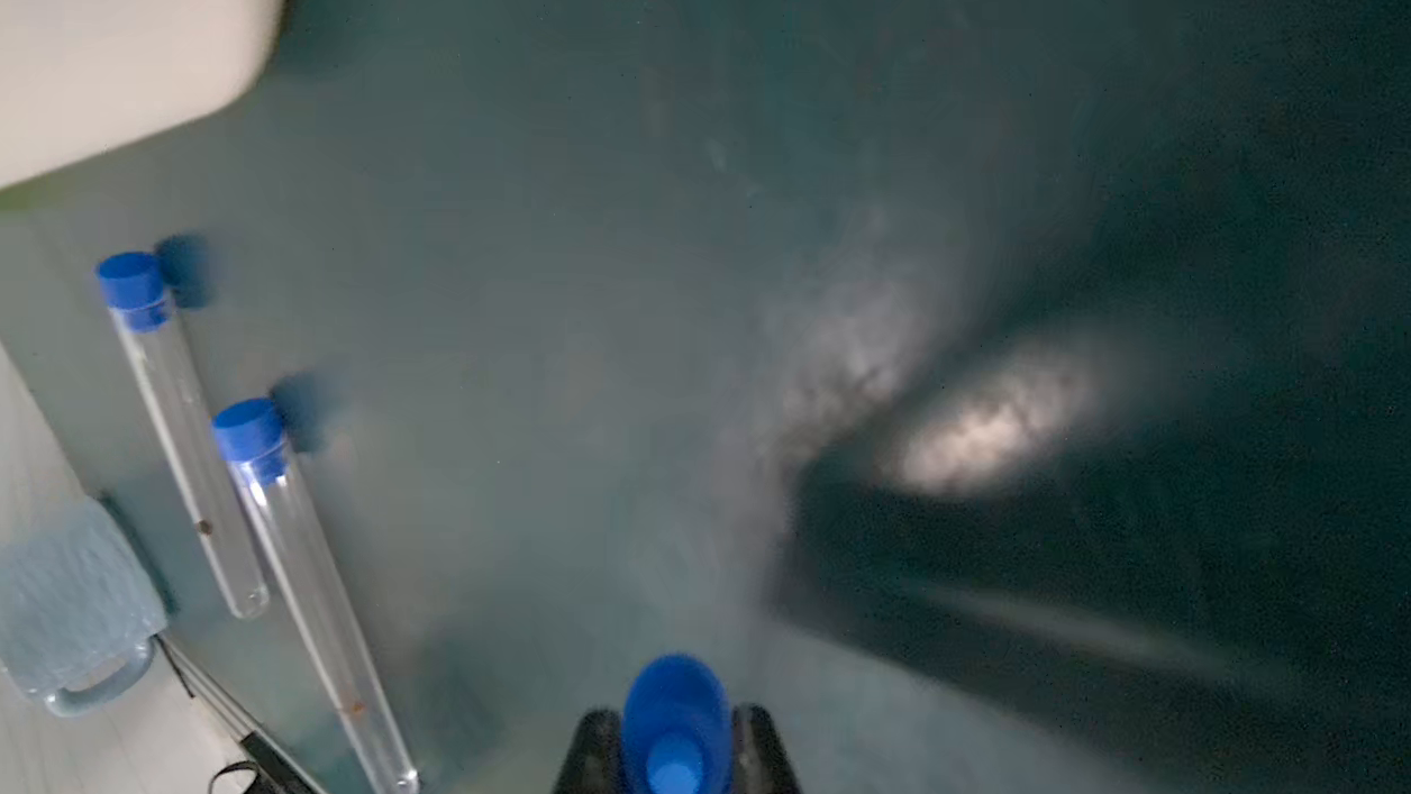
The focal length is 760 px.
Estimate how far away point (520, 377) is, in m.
0.13
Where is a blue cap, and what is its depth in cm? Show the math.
Pixel: (673, 705)
Endpoints: (621, 744), (730, 744)
Apparent span = 730 - 621 = 109 px
Physical span ≈ 1.2 cm
Distance = focal length * physical span / apparent span = 760 * 1.2 / 109 = 8.4 cm
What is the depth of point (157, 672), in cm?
64.4
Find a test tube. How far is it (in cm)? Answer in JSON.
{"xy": [246, 430], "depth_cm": 20.3}
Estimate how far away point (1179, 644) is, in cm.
7.3
